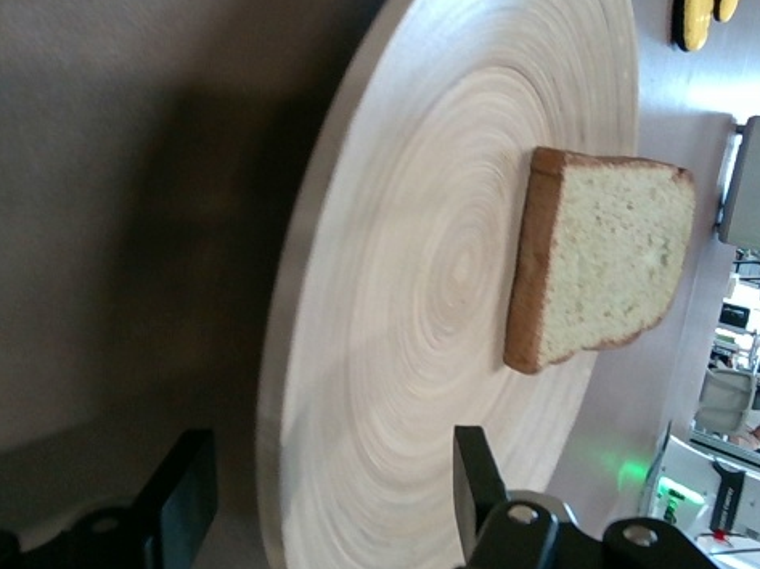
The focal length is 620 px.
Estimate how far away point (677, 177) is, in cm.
36.2
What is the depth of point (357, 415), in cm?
21.4
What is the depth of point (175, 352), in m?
0.169
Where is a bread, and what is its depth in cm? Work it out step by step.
Pixel: (606, 222)
Edges: (588, 349), (616, 158)
Apparent size = sqrt((616 - 588)^2 + (349 - 158)^2) = 193 px
True size: about 10.5 cm
Depth = focal length * true size / apparent size = 620 * 10.5 / 193 = 33.7 cm
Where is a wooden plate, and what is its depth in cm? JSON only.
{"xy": [500, 52], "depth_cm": 24.2}
